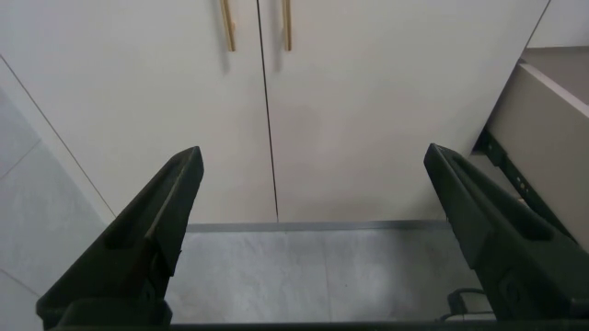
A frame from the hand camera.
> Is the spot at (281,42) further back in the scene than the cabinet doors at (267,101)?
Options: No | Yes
No
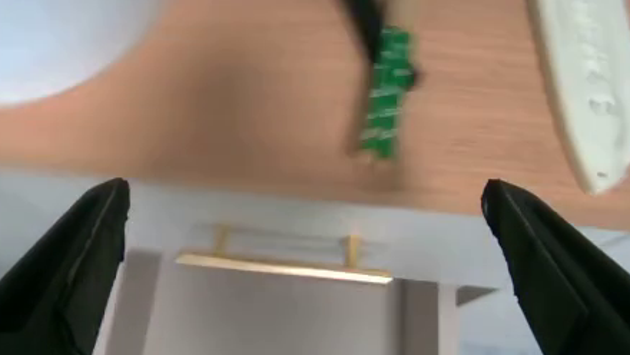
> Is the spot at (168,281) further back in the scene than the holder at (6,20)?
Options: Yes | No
Yes
